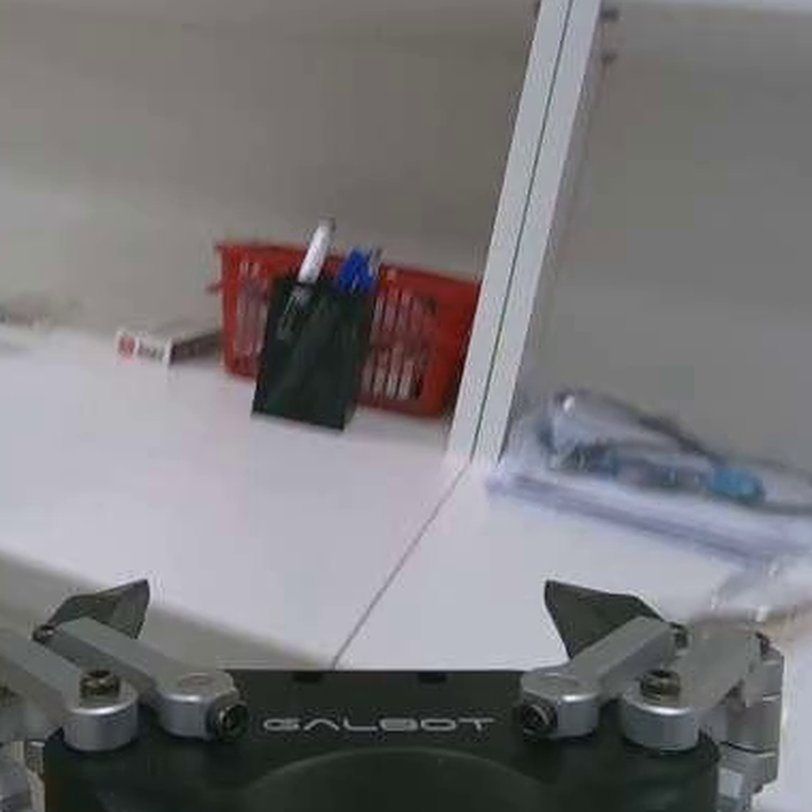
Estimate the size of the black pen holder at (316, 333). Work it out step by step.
True size ≈ 10.7 cm
Endpoints: (299, 419), (327, 279)
Size in the image = sqrt((327 - 299)^2 + (419 - 279)^2) = 143 px
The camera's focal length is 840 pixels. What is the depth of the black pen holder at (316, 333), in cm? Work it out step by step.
Distance from the camera = focal length * true size / size in the image = 840 * 10.7 / 143 = 62.9 cm
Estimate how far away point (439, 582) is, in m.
0.392
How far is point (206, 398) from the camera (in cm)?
66.5
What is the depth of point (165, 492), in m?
0.448
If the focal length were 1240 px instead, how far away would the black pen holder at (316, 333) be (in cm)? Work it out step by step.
Distance from the camera = focal length * true size / size in the image = 1240 * 10.7 / 143 = 92.8 cm
